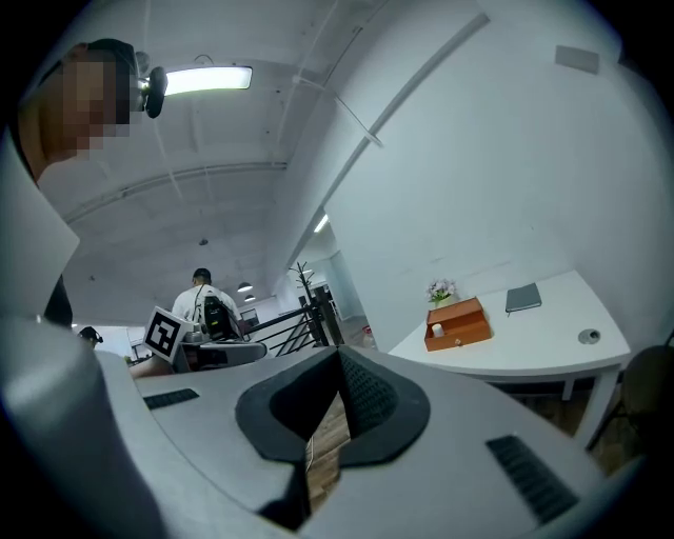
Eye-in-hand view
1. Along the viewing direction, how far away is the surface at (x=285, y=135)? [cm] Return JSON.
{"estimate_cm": 187}
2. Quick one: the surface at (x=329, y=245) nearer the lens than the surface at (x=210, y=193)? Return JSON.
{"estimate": false}
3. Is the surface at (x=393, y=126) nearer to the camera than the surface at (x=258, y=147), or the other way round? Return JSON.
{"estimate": "surface at (x=393, y=126)"}
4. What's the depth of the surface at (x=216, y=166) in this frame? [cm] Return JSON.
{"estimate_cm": 183}
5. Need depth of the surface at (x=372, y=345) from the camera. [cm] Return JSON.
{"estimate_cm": 186}
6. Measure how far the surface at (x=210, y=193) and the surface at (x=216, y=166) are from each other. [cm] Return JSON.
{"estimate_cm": 73}
